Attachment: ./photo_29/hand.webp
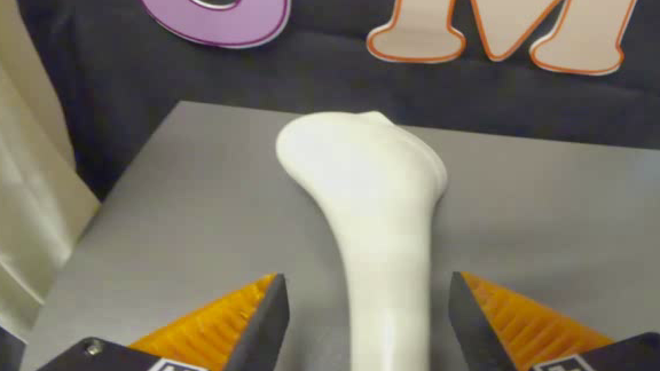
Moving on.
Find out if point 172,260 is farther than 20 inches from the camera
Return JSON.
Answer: {"value": false}
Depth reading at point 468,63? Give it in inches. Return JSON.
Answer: {"value_in": 15.1}
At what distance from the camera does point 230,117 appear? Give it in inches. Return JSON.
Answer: {"value_in": 14.4}
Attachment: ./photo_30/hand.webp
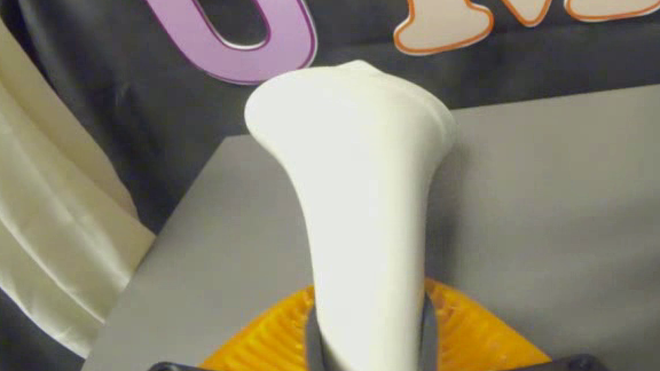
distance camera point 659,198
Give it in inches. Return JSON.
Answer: {"value_in": 7.2}
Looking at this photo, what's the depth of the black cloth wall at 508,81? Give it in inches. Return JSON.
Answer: {"value_in": 14.9}
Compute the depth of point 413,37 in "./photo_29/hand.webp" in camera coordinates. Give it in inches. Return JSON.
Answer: {"value_in": 14.4}
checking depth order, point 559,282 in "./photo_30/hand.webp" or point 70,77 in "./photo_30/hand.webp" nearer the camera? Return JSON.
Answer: {"value": "point 559,282 in \"./photo_30/hand.webp\""}
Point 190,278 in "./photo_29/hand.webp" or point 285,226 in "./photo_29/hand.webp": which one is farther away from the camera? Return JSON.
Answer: {"value": "point 285,226 in \"./photo_29/hand.webp\""}
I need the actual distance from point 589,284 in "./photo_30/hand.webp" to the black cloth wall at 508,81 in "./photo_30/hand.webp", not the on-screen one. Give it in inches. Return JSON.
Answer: {"value_in": 11.9}
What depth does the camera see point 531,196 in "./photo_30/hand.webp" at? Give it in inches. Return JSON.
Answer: {"value_in": 9.1}
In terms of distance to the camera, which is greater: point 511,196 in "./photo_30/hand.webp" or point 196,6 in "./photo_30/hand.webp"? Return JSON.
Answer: {"value": "point 196,6 in \"./photo_30/hand.webp\""}
